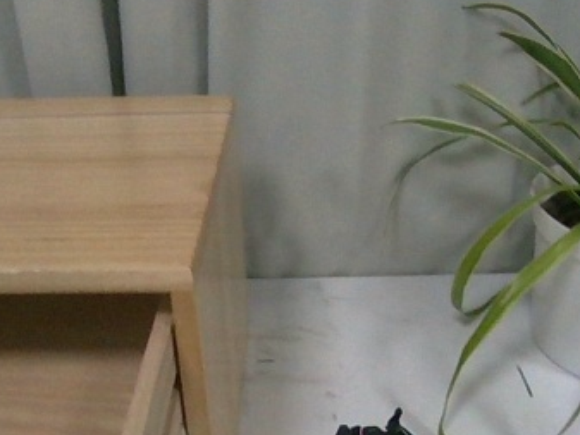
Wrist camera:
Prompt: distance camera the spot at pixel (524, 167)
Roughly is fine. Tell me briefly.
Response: 61 cm.

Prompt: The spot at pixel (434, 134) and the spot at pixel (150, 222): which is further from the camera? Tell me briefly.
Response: The spot at pixel (434, 134) is further away.

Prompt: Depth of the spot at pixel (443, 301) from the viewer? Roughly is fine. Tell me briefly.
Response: Approximately 64 cm.

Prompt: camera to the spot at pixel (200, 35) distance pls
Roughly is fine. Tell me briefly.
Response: It's roughly 56 cm from the lens.

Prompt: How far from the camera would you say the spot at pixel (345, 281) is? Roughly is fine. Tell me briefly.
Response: Approximately 67 cm.

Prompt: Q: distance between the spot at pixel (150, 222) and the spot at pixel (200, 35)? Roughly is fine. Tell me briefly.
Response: Roughly 27 cm.

